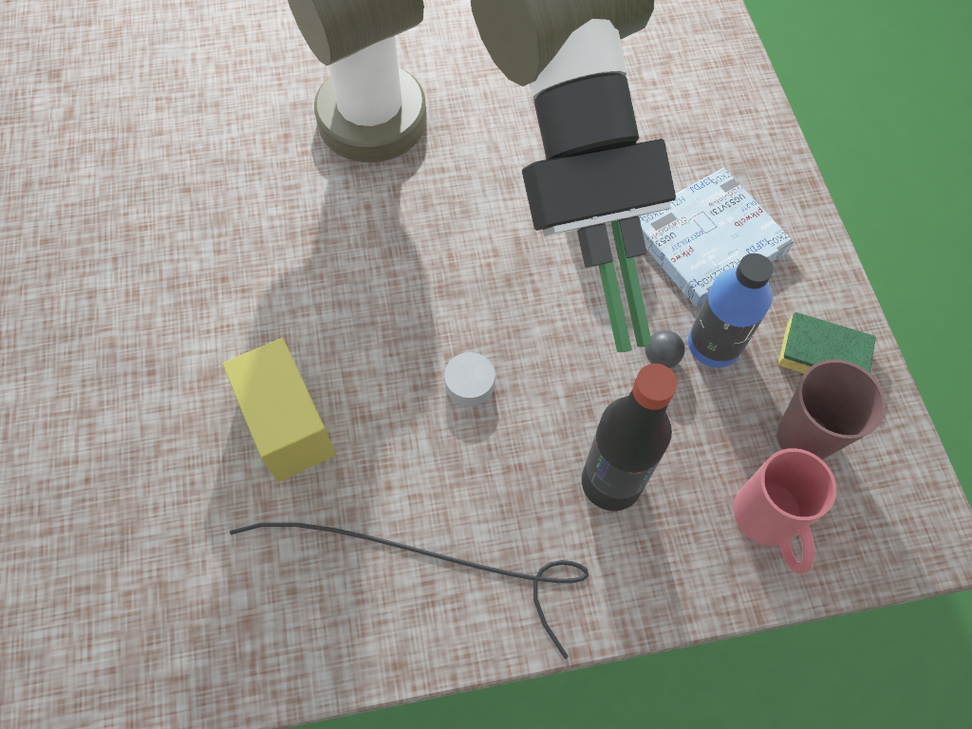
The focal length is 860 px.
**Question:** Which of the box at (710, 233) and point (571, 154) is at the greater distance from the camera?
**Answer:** the box at (710, 233)

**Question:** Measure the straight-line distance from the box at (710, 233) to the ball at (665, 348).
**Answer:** 16.4 cm

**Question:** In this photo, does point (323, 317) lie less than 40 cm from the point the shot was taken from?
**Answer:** no

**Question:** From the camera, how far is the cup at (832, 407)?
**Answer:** 84.2 cm

